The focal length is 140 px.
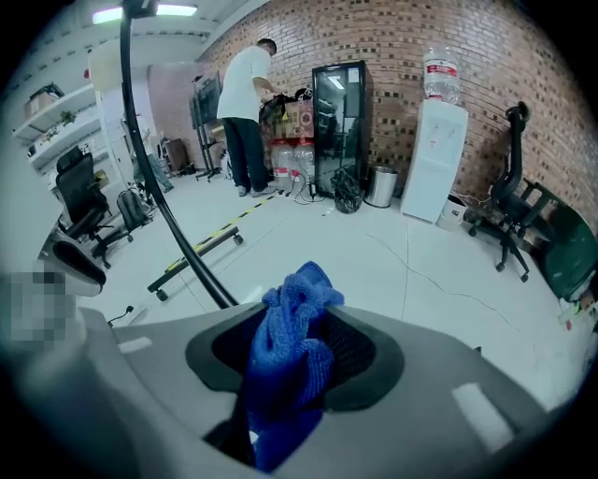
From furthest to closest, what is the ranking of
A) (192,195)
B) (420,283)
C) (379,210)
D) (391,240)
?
(192,195)
(379,210)
(391,240)
(420,283)

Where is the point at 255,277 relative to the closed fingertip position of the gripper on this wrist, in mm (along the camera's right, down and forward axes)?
(-166, 133, 486)

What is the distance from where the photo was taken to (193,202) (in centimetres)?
137.8

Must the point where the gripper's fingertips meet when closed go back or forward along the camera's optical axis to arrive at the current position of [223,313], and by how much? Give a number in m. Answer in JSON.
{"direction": "back", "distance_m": 0.030}

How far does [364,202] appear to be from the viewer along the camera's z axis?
1.071 metres

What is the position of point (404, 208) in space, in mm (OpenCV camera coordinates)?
(794, -195, 878)

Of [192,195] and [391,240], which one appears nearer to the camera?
[391,240]

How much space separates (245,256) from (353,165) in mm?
917

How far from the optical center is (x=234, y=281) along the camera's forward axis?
0.581 m

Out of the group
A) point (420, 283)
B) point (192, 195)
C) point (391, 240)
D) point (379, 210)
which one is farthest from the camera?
point (192, 195)

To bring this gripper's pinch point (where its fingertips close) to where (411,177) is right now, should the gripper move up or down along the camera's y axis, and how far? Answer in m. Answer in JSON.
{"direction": "up", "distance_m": 0.433}

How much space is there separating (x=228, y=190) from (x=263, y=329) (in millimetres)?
1739

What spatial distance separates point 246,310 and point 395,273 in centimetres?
67.5

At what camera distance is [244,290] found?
1.784 ft

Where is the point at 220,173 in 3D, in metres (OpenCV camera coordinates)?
(-1.325, -1.081, 2.219)

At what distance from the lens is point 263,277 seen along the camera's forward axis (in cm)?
59.0

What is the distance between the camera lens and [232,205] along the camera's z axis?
46.91 inches

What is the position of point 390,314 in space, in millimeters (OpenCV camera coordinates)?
(340, 287, 414)

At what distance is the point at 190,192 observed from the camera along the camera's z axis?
1.732 meters

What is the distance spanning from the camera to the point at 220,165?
2377mm

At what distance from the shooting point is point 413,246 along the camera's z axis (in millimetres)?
655

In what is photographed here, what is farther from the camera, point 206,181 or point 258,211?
point 206,181

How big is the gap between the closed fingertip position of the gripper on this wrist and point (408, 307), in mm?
581

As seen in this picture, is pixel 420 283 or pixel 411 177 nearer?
pixel 420 283

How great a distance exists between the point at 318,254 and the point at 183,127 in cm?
441.8

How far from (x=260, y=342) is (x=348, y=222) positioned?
884 mm
